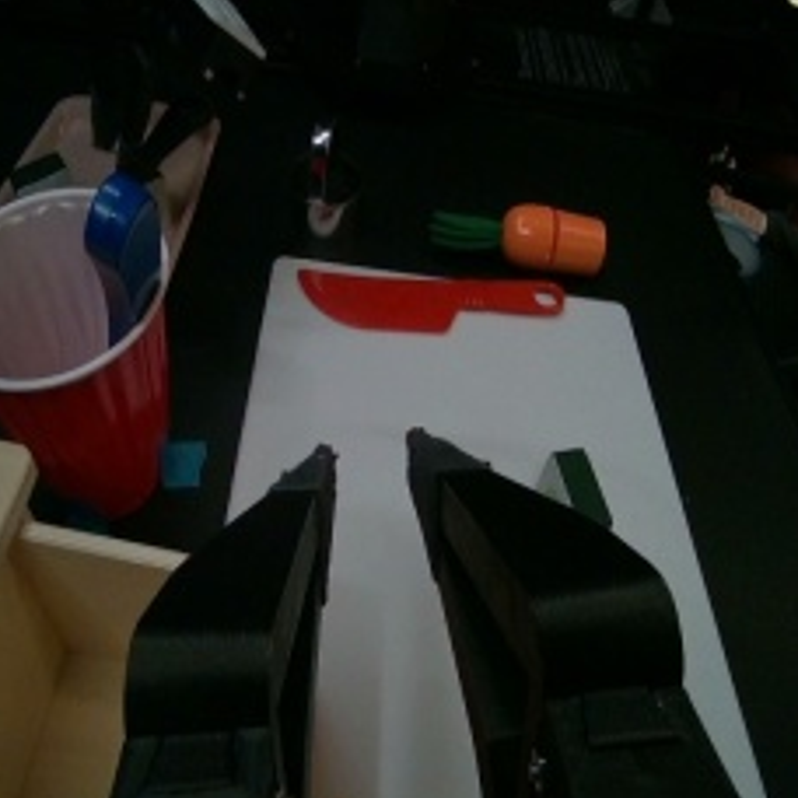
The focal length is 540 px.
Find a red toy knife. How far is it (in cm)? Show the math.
Location: (404, 295)
Edges: (308, 298), (560, 310)
Span in pixels = √((560 - 308)² + (310 - 298)²) = 252 px
True span ≈ 17.7 cm
Depth = focal length · true span / span in pixels = 540 · 17.7 / 252 = 37.9 cm
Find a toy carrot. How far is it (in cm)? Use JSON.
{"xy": [516, 236], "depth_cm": 39.1}
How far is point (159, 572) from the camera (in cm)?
18.7
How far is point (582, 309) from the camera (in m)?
0.386
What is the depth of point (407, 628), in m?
0.264
